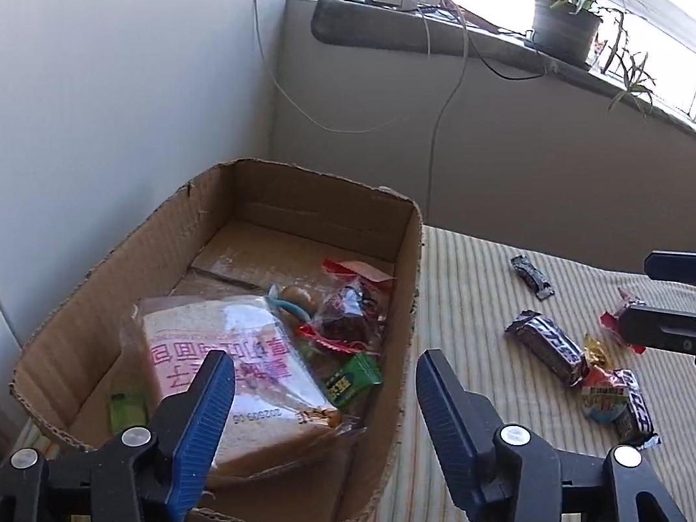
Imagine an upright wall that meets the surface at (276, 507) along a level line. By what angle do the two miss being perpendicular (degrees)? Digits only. 3
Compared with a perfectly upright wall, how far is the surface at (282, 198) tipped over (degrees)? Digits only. 3
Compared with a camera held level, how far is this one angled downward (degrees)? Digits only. 38
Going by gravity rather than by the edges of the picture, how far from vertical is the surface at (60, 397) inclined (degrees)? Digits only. 6
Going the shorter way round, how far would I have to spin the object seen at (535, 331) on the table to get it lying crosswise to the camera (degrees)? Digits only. 52
